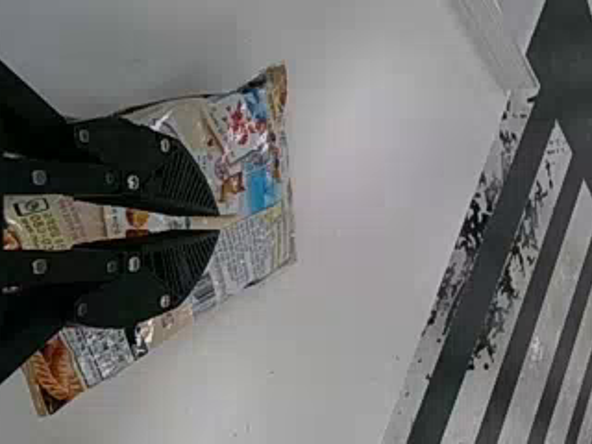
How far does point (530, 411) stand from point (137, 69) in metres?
3.35

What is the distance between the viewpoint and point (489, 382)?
2.27 m

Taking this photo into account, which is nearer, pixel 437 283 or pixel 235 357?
pixel 235 357

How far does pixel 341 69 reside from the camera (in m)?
0.39

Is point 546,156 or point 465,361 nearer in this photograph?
point 465,361

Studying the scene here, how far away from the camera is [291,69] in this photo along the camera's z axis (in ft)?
1.16

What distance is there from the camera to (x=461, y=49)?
1.605 ft

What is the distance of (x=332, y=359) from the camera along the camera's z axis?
428mm

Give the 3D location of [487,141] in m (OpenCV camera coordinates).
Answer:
(0.276, -0.116, 0.551)

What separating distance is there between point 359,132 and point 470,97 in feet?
0.70

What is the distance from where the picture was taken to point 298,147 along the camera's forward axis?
0.37 meters

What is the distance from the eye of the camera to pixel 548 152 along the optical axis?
235.0 cm

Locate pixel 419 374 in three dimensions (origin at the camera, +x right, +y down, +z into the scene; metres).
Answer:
(0.576, 0.714, 1.824)

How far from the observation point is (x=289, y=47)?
350 mm

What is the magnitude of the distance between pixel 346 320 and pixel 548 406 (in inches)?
134.13

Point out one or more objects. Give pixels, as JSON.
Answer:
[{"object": "snack bag", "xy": [259, 189]}]

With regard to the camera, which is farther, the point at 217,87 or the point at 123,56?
the point at 217,87

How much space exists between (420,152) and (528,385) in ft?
9.48
